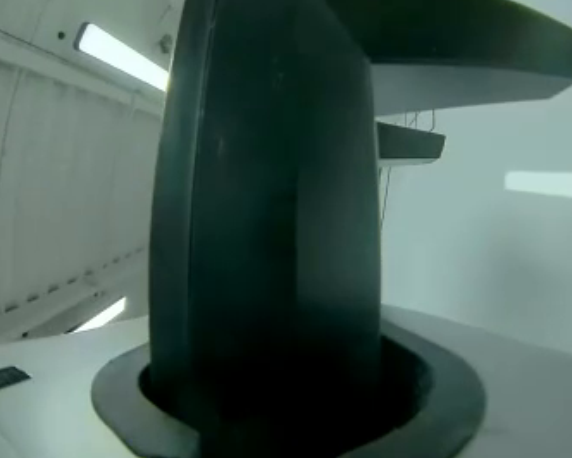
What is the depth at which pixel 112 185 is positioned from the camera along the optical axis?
2411mm

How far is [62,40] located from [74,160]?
3.256 feet

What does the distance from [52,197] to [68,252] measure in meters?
0.610

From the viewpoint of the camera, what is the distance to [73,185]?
75.13 inches

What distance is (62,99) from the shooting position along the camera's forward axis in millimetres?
1455

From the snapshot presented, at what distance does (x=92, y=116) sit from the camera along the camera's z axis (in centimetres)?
179.7

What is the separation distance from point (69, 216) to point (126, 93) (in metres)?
1.236

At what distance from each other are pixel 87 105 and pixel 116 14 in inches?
31.84

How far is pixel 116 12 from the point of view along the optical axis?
144.3 cm

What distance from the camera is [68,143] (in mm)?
1691

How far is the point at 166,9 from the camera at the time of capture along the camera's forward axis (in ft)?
6.203

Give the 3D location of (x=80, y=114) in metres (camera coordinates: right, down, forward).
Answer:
(-1.704, -0.846, 1.672)

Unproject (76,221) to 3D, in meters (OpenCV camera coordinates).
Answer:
(-1.946, 0.015, 2.095)

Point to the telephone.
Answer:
(262, 186)

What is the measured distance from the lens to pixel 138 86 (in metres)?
2.036
